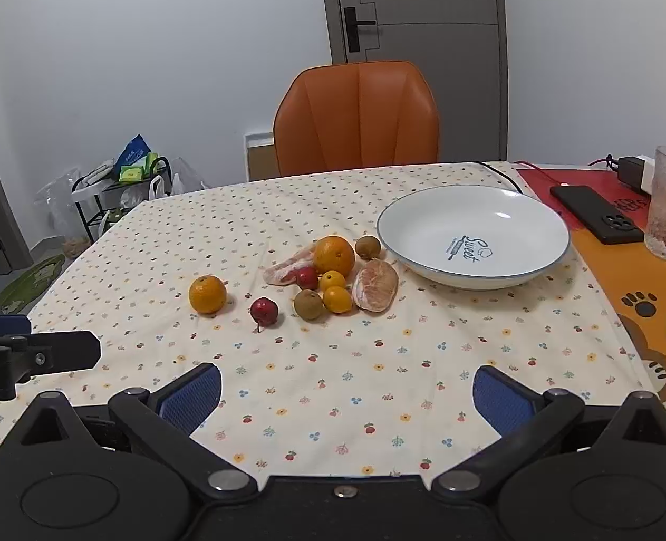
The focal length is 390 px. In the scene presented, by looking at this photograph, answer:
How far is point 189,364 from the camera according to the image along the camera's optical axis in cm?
33.1

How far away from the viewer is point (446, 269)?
0.393m

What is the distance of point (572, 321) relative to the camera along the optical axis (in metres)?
0.299

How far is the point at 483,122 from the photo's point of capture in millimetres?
1892

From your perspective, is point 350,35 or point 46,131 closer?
point 350,35

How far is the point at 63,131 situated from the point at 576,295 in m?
2.775

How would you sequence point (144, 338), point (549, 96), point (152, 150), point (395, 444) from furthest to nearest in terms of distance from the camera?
point (152, 150) → point (549, 96) → point (144, 338) → point (395, 444)

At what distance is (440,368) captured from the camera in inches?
11.37

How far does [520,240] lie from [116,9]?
7.758 feet

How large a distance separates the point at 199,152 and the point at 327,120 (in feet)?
4.075

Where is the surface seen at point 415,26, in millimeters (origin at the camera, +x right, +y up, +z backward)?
(400, 1211, -1647)

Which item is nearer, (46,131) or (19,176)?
(46,131)

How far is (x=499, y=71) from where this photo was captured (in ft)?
5.673

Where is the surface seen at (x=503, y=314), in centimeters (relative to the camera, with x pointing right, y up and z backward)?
(15.3, -3.9, -33.0)

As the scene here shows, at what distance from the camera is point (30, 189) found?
2.237 meters

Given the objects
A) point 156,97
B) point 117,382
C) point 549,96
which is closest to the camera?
point 117,382

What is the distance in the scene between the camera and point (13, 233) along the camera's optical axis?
2210 millimetres

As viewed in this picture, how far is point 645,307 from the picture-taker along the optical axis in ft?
0.988

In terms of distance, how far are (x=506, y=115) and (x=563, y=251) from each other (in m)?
1.851

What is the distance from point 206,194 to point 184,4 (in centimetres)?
165.3

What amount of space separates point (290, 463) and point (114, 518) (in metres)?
0.218

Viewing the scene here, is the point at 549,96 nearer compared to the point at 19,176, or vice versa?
the point at 549,96

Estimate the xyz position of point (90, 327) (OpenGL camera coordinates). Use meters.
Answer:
(-0.282, -0.066, -0.391)
